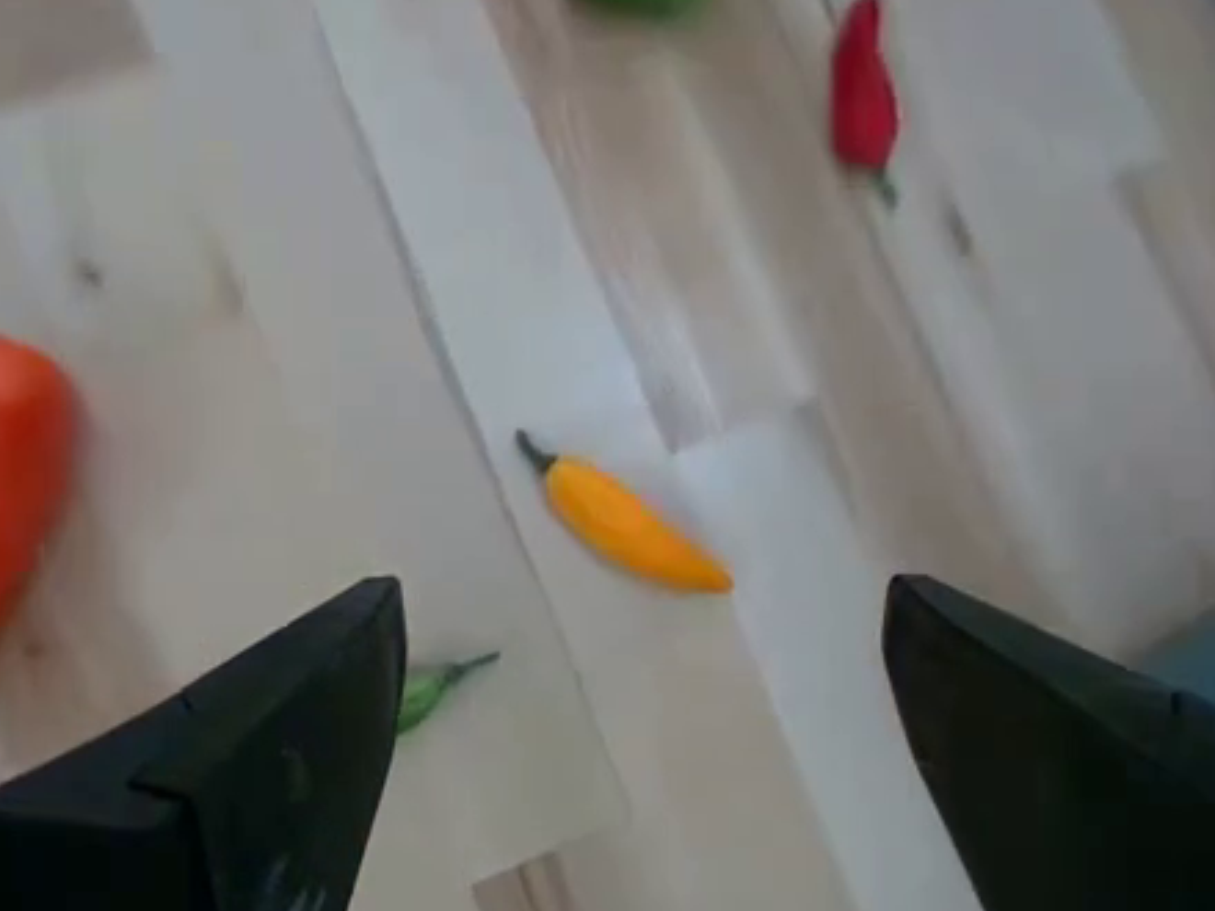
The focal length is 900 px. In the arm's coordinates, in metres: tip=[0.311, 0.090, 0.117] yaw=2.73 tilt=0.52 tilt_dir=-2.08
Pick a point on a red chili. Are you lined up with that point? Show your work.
Red chili: at (862, 92)
Where the gripper would land: (579, 617)
Offset right in the picture ≈ 0.077 m
Offset up in the picture ≈ 0.141 m
Picture right, in the arm's axes = (cos(yaw), sin(yaw)) = (cos(2.73), sin(2.73)) = (-0.916, 0.400)
Picture up, in the arm's axes = (-sin(yaw), cos(yaw)) = (-0.400, -0.916)
Move = offset right × picture right + offset up × picture up = 0.077 × (-0.916, 0.400) + 0.141 × (-0.400, -0.916) = (-0.127, -0.098) m
Target = tip + move = (0.311, 0.090) + (-0.127, -0.098) = (0.184, -0.008) m
Length of the move = √((-0.127)² + (-0.098)²) = 0.160 m
Lined up (within 0.02 m)? 0.160 ≥ 0.02, so no
